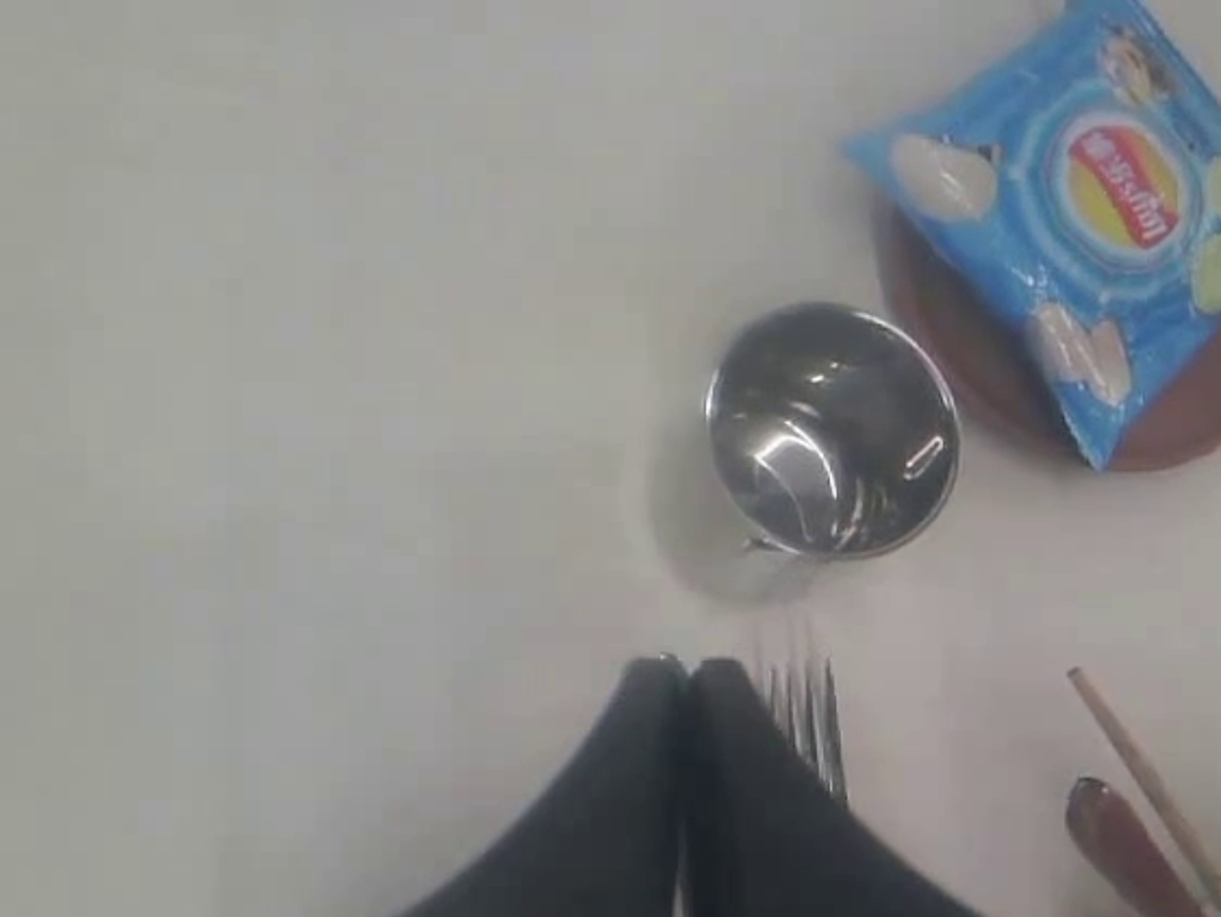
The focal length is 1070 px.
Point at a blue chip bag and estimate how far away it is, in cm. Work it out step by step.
Location: (1083, 179)
Edge pixels: (989, 68), (1202, 342)
Span in the image = √((1202 - 989)² + (342 - 68)²) = 347 px
Real span ≈ 12.0 cm
Depth = focal length · real span / span in the image = 1070 · 12.0 / 347 = 37.0 cm
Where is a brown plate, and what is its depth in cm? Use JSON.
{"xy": [1219, 392], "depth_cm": 38.0}
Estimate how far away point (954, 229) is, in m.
0.348
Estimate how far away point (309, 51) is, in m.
0.358
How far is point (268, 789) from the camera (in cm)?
29.0
